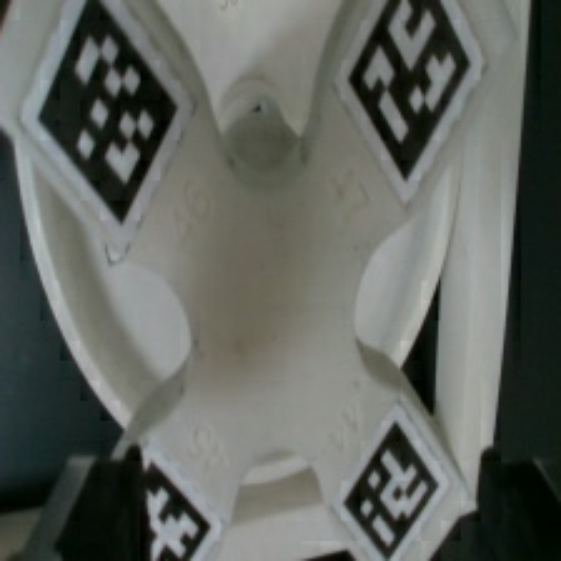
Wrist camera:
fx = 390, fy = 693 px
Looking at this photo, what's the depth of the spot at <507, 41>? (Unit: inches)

About 3.4 inches.

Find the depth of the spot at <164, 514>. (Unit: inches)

About 4.1 inches.

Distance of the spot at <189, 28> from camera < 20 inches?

Yep.

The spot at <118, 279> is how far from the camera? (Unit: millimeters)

About 196 millimeters.

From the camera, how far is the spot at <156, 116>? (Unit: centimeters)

About 8.2 centimeters.

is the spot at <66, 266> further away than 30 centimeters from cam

Nope.

